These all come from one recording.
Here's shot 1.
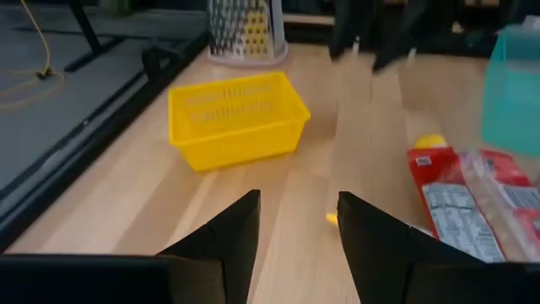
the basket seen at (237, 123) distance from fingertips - 293 mm.
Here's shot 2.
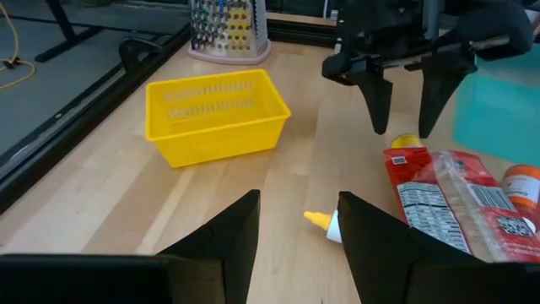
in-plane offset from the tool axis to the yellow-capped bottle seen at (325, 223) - 37 mm to the right / 85 mm down.
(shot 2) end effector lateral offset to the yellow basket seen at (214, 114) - 92 mm to the left.
